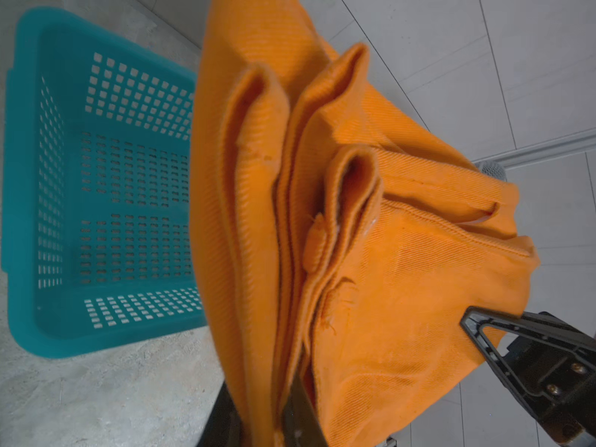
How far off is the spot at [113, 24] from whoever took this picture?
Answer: 30.3 cm
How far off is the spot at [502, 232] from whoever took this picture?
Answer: 23.5 cm
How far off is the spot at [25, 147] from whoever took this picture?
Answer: 15.9 cm
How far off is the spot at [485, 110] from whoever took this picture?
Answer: 57.1 cm
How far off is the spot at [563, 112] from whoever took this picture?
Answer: 57.2 cm
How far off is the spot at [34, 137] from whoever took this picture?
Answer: 16.5 cm
